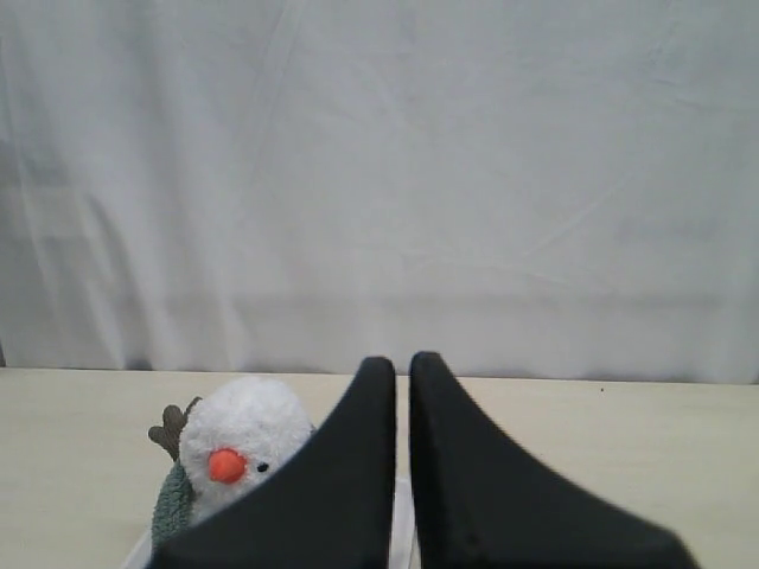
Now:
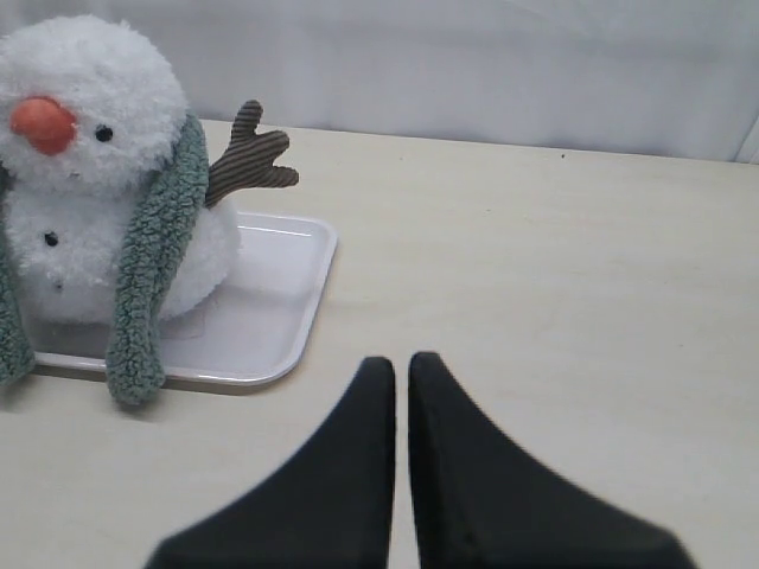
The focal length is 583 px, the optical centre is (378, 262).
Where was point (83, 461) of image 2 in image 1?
out of view
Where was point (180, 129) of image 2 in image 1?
hidden
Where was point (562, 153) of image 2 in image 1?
[601, 386]
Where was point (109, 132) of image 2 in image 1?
[266, 465]
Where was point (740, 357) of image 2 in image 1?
out of view
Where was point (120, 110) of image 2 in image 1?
[274, 451]
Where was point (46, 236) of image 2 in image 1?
hidden
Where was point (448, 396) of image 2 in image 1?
on the gripper
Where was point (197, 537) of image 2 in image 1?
on the gripper
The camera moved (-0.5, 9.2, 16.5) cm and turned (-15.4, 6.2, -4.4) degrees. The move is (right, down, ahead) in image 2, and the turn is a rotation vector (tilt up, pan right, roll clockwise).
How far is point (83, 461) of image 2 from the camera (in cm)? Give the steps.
Match in image 1: out of view, so can't triangulate
Depth ~ 30.8 cm
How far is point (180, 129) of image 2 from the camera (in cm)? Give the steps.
Match in image 1: hidden, so can't triangulate
Depth ~ 34.2 cm
